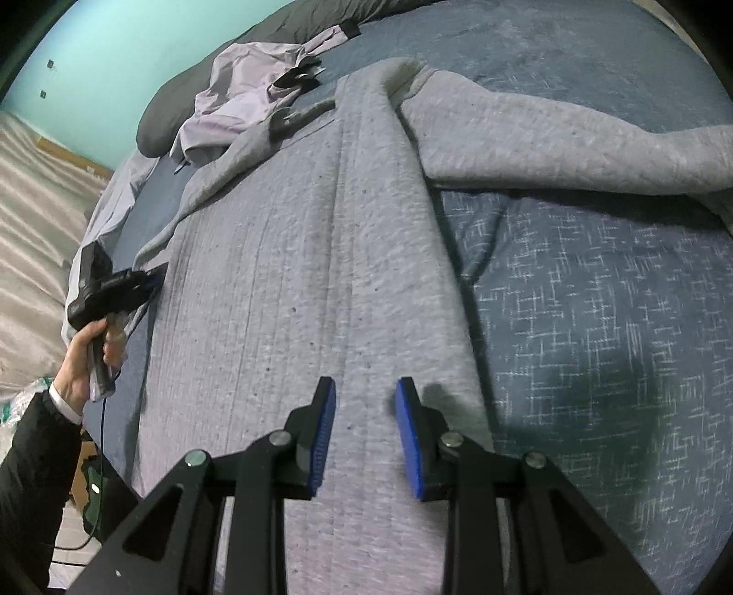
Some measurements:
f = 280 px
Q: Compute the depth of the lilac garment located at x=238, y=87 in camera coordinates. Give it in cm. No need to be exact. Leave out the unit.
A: 50
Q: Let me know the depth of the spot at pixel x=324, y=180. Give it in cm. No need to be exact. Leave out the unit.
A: 24
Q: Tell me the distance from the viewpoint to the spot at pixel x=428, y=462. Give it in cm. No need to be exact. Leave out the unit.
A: 7
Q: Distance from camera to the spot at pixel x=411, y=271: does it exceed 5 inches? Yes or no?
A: Yes.
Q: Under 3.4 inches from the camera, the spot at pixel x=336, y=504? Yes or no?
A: No.
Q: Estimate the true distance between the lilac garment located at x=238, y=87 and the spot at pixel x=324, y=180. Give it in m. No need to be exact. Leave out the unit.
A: 0.62
